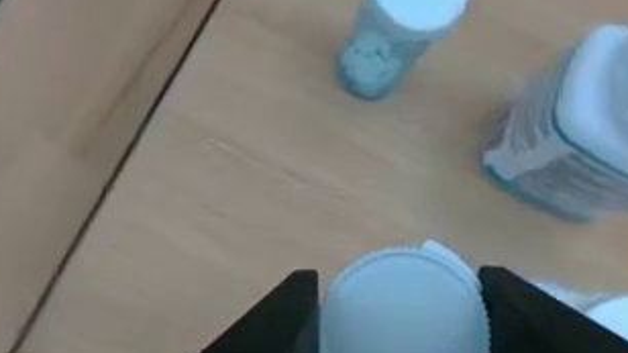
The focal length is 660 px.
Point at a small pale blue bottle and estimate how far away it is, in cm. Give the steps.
Location: (412, 11)
Opposite edges: (361, 6), (441, 36)
Size in pixels = √((441 - 361)² + (36 - 6)²) = 85 px
Real size ≈ 2.3 cm
Distance = focal length × real size / size in pixels = 660 × 2.3 / 85 = 17.9 cm
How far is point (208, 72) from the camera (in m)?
0.219
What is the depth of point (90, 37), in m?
0.261
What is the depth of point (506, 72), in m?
0.239
